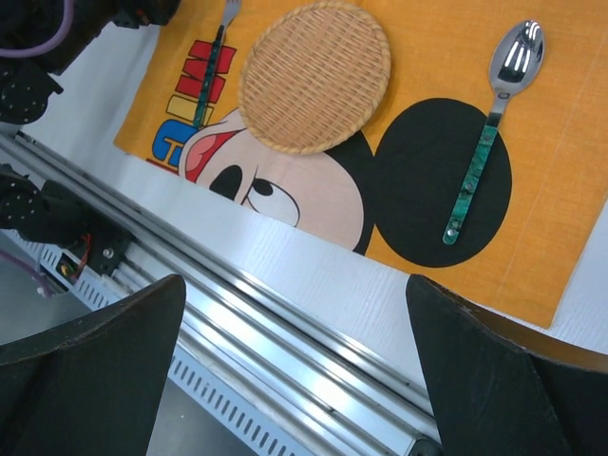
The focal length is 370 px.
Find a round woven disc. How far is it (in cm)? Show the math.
Pixel: (315, 75)
Endpoints: (256, 137), (374, 19)
Apparent size = sqrt((374 - 256)**2 + (137 - 19)**2) = 167 px
Real size ~ 17.8 cm
Distance = focal length * real size / apparent size = 370 * 17.8 / 167 = 39.4 cm
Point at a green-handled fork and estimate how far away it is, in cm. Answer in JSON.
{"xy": [216, 45], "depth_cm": 48.1}
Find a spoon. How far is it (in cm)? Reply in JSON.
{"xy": [516, 62], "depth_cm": 33.3}
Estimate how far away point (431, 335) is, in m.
0.122
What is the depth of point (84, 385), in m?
0.080
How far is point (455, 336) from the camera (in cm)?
10.4
